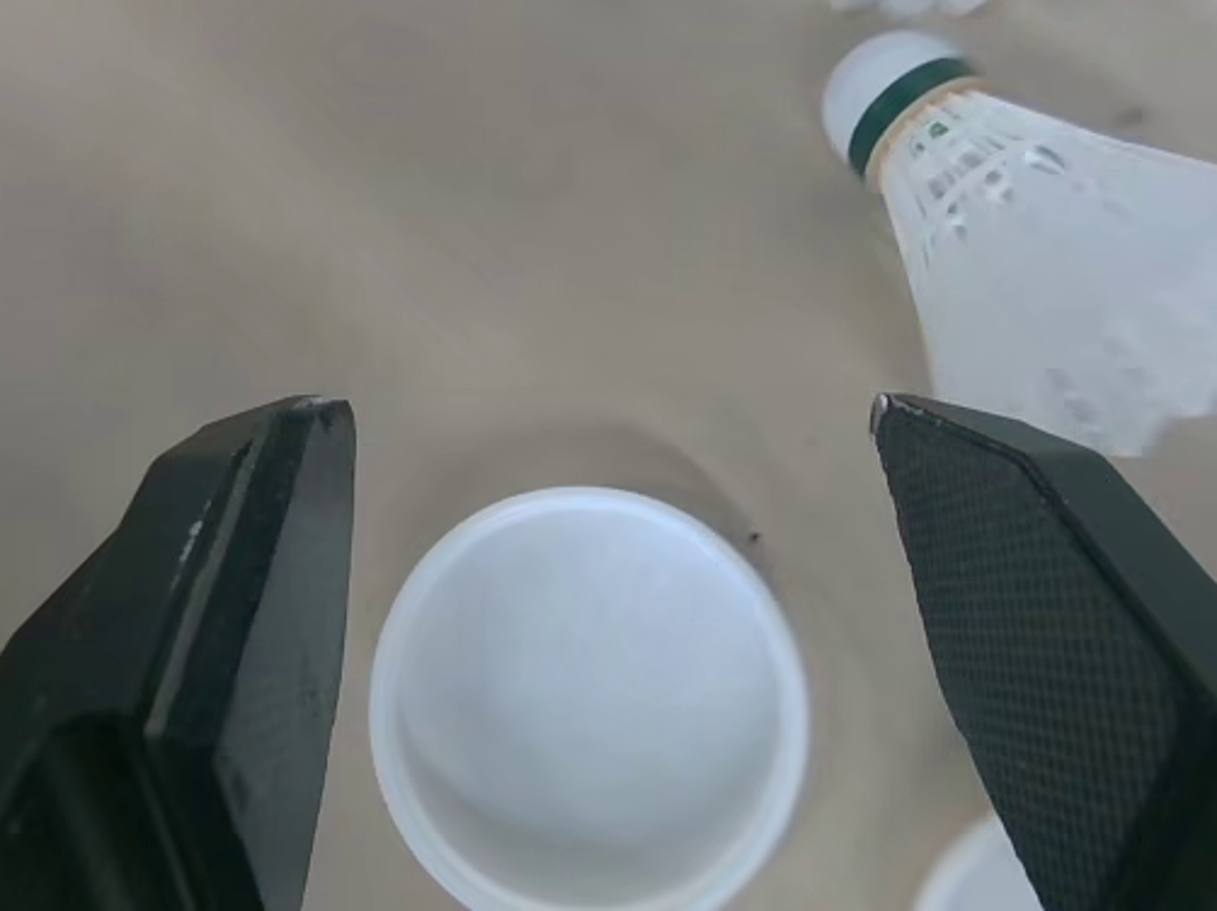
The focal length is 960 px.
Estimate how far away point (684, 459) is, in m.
0.171
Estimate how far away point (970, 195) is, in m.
0.164
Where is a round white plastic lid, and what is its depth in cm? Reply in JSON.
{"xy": [592, 696], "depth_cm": 15.7}
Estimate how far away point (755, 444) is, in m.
0.170
